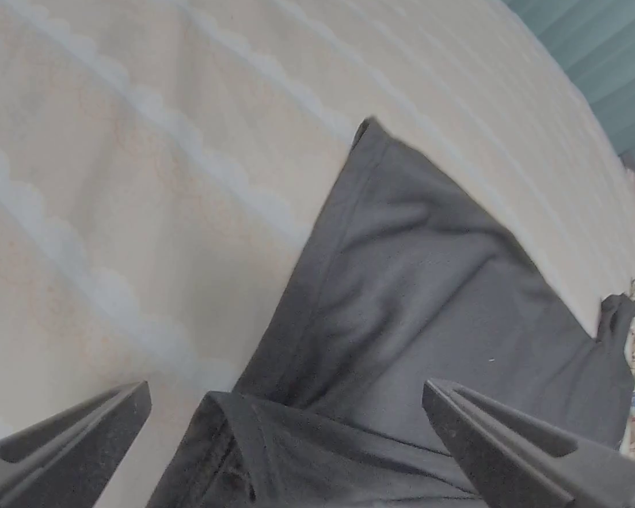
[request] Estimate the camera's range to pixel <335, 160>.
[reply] Around 171 mm
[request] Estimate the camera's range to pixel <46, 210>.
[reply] Around 94 mm
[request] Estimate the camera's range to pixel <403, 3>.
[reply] Around 298 mm
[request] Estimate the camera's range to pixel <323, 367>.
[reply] Around 129 mm
